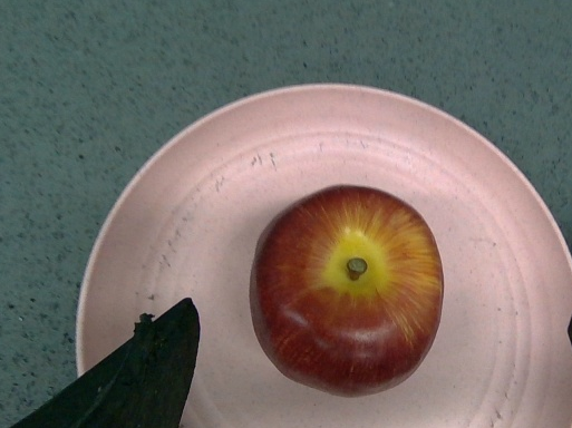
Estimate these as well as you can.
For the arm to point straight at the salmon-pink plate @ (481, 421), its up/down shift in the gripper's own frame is 114 mm down.
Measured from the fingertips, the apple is 49 mm away.
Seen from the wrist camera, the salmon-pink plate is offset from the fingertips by 57 mm to the right.
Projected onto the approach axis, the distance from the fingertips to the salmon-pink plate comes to 57 mm.
